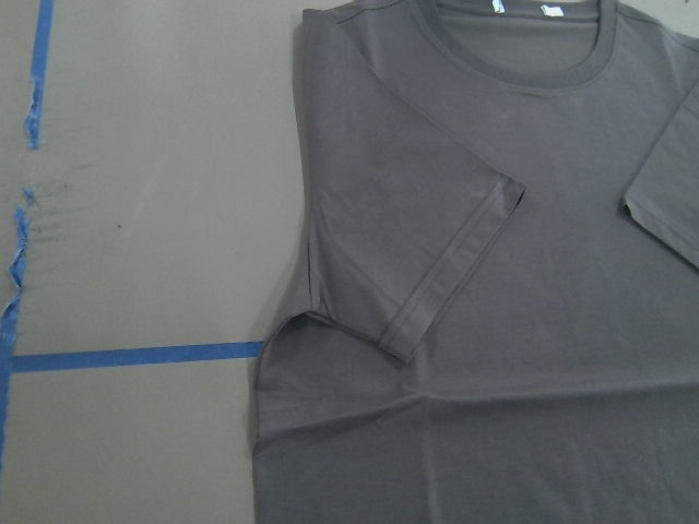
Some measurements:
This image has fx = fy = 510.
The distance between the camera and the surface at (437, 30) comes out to four hundred thirty-eight millimetres.
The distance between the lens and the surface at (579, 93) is four hundred forty-two millimetres.
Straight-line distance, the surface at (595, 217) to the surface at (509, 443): one hundred ninety-two millimetres.
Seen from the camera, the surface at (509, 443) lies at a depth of three hundred thirty millimetres.
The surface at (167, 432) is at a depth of three hundred one millimetres.
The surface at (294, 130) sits three hundred eighty-three millimetres from the camera.
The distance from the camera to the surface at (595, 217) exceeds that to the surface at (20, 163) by sixty-two millimetres.
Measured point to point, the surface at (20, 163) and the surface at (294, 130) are one hundred eighty-seven millimetres apart.
